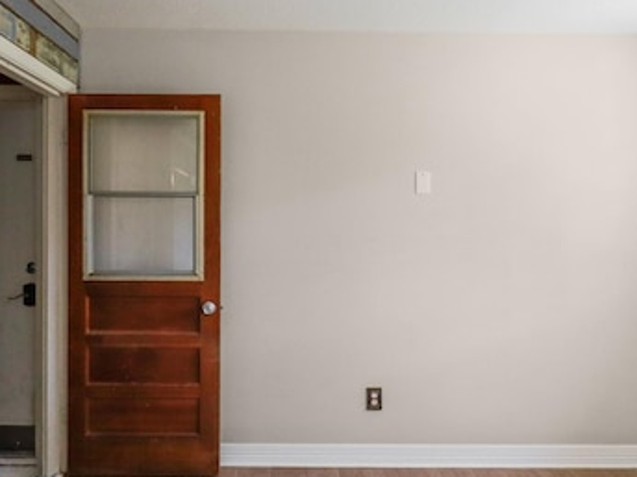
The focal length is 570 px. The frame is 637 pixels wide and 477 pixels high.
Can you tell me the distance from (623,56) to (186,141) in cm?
244

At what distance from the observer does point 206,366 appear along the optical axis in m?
2.93

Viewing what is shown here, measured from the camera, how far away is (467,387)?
10.5 feet

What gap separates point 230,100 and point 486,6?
137cm

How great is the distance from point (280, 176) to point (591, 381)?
82.0 inches

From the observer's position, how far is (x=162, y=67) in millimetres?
3098

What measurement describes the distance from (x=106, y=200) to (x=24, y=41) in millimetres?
895

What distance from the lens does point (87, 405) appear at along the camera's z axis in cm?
289

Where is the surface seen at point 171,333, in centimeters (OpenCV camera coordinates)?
(-79, 51, 294)

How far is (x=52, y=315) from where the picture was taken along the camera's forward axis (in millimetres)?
2875

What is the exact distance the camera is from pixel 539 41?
3.25 metres

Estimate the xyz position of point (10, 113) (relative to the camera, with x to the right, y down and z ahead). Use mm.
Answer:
(-1780, -718, 3174)

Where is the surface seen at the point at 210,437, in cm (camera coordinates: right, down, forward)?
(-58, 106, 293)

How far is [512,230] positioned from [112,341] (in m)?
2.26

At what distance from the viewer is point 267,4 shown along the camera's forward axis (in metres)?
2.78

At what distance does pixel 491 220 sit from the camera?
3220 mm

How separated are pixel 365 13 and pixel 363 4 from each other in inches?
4.7

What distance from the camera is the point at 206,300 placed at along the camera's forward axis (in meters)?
2.94
